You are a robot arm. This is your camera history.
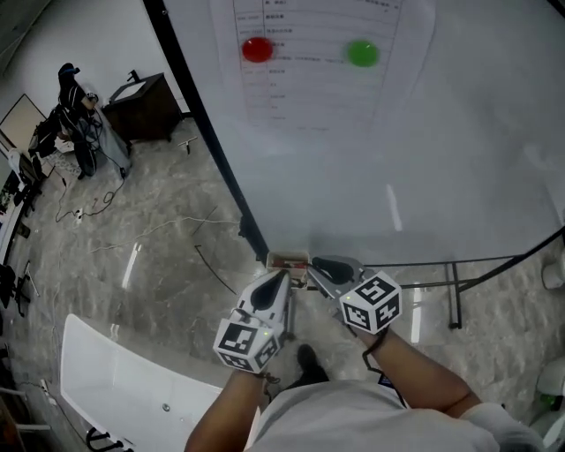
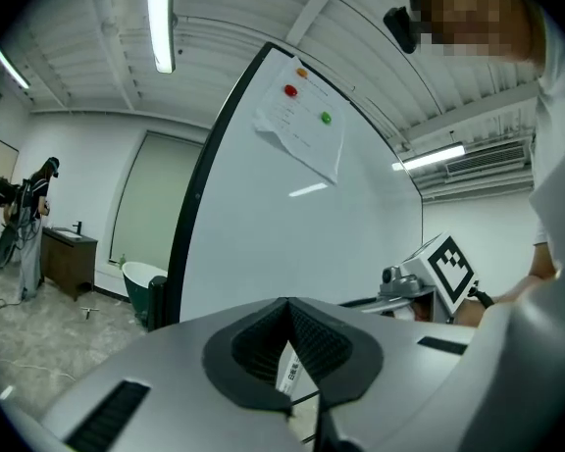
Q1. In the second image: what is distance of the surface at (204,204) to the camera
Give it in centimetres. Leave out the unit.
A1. 18.3

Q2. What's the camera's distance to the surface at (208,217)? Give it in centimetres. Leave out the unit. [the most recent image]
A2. 18.5

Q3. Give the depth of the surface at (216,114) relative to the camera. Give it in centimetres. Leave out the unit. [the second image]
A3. 184.0

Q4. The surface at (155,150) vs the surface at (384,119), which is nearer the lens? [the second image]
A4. surface at (384,119)

